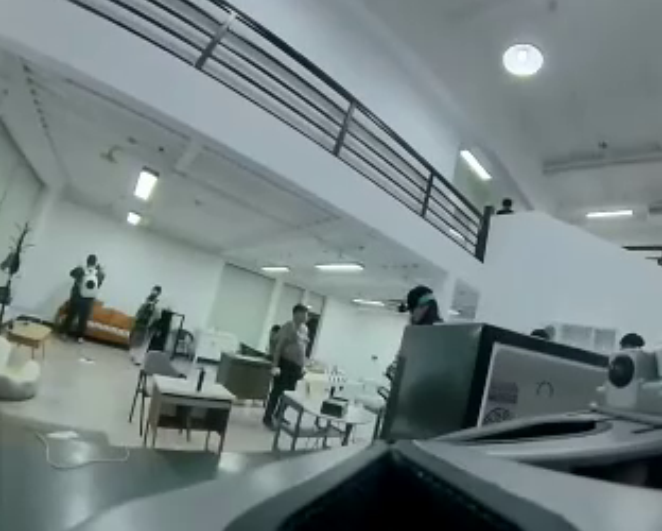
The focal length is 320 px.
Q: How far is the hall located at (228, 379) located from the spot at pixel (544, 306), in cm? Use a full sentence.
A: In the real scene, the hall located at (228, 379) and the spot at pixel (544, 306) are separated by 503.9 cm, point to point.
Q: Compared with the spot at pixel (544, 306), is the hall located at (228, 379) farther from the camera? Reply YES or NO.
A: YES
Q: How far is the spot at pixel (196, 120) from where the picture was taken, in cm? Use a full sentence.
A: The distance from the camera to the spot at pixel (196, 120) is 240.9 cm.
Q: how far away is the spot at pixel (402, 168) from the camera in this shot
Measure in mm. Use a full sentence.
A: The estimated depth of the spot at pixel (402, 168) from the camera is 4137 mm.
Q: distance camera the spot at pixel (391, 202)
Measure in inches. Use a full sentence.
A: From where the picture was taken, the spot at pixel (391, 202) is about 145.5 in away.
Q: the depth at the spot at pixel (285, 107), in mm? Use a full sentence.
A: The camera sees the spot at pixel (285, 107) at a depth of 3065 mm.
